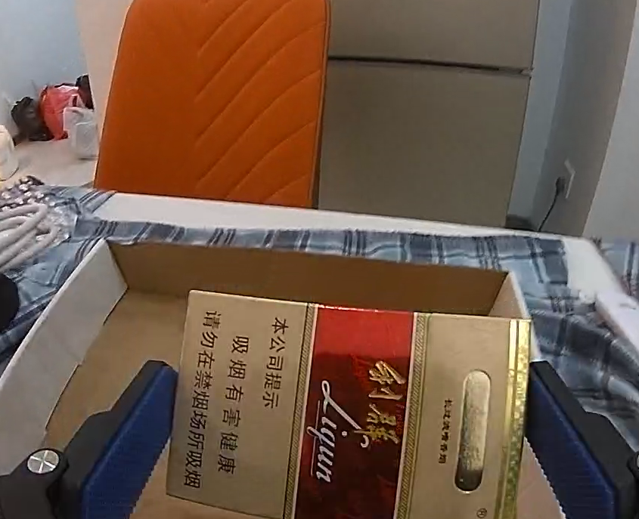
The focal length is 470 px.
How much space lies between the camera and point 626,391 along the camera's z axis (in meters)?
0.191

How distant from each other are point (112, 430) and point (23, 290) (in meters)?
0.259

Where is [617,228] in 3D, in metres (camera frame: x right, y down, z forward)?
(0.789, -0.075, 1.050)

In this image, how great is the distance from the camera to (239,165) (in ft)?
1.780

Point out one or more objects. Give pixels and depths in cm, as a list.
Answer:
- cardboard box [76,303]: 23.4 cm
- cigarette carton [348,409]: 10.3 cm

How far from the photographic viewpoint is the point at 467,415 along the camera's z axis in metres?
0.099

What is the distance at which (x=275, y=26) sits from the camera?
1.503 feet

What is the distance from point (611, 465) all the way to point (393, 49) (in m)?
0.900

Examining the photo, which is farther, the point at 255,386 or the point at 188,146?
the point at 188,146

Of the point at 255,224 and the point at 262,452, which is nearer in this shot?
the point at 262,452

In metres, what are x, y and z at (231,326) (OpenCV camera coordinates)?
(-0.022, 0.017, 0.113)

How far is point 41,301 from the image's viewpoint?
263mm

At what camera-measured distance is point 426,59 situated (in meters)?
0.840

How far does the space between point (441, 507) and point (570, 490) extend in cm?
3.1

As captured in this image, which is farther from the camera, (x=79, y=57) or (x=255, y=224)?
(x=79, y=57)

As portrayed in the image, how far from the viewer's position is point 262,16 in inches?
18.27

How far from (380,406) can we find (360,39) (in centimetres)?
87.6

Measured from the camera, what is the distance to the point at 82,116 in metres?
2.146
